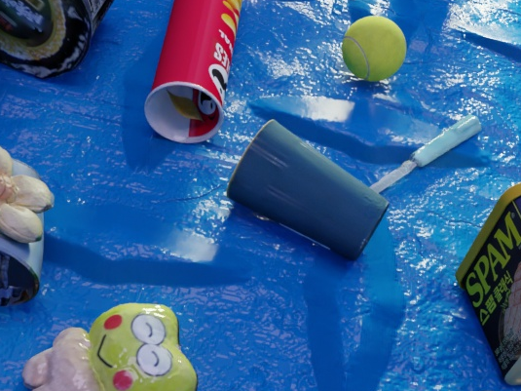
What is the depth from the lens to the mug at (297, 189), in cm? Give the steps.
Edges: (244, 152), (375, 231)
Actual size across the line of sight: about 12.8 cm
Size in the image = sqrt((375 - 244)^2 + (231 - 152)^2) = 153 px
Focal length: about 890 px
Distance = focal length * actual size / size in the image = 890 * 12.8 / 153 = 74.5 cm
